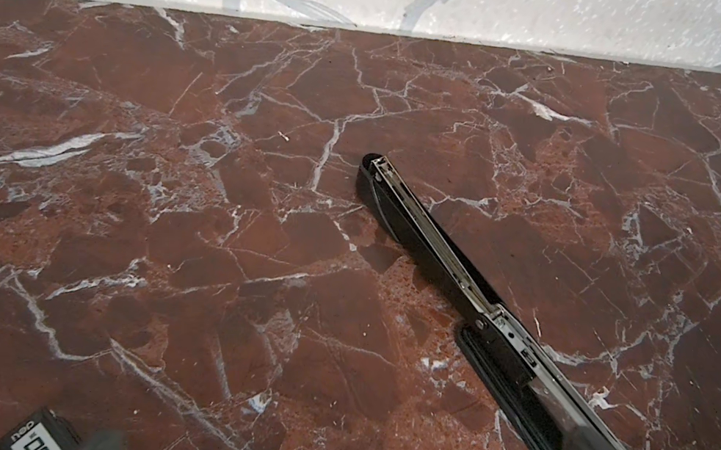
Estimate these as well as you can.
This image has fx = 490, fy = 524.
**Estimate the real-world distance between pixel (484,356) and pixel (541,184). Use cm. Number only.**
18.5

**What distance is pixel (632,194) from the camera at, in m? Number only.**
0.475

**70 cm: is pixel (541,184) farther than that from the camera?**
No.

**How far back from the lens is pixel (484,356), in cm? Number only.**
33.4

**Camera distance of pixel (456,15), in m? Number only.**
0.573

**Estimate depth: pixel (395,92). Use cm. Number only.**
47.8

